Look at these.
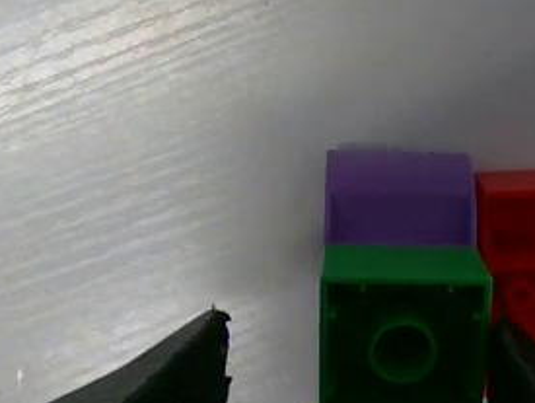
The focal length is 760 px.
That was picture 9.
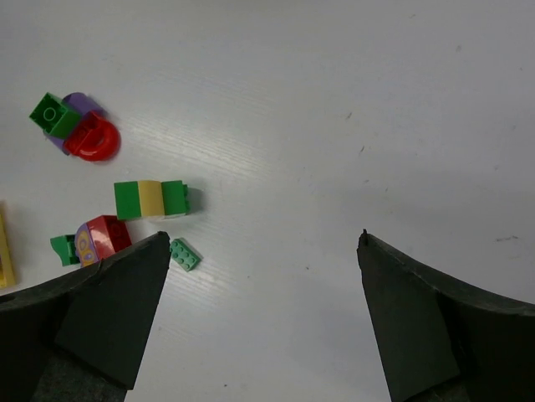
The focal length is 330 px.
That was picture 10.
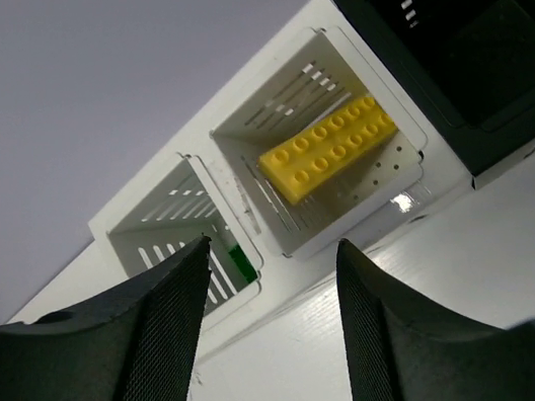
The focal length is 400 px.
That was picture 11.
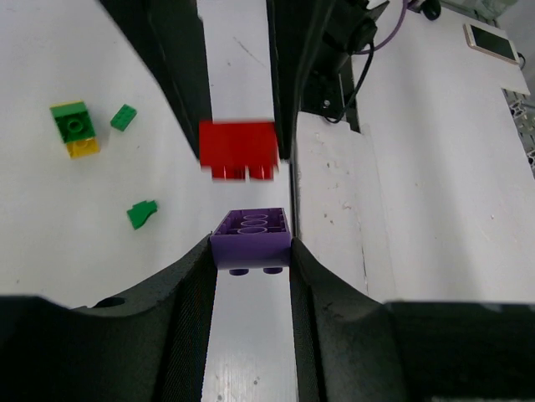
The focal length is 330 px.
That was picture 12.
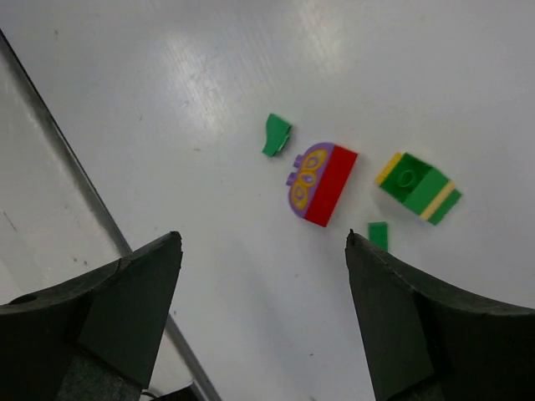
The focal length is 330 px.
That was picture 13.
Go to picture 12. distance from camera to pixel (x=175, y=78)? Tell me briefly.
Around 4.5 inches.
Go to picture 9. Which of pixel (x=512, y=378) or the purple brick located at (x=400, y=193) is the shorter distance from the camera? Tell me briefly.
Pretty sure it's pixel (x=512, y=378).
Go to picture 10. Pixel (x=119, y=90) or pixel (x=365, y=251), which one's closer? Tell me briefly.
Pixel (x=365, y=251), it seems.
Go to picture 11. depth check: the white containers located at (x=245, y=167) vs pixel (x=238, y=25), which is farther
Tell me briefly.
It's pixel (x=238, y=25).
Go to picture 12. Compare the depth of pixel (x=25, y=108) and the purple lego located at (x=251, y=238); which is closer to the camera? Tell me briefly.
That's the purple lego located at (x=251, y=238).
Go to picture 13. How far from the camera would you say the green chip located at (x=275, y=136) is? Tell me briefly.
It's 10.6 inches away.
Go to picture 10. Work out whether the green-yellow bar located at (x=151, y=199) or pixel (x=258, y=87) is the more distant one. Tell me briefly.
It's pixel (x=258, y=87).
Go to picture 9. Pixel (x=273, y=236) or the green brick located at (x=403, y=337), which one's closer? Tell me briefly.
I'd say the green brick located at (x=403, y=337).
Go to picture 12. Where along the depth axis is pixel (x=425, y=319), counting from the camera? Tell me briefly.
The depth is 1.3 inches.
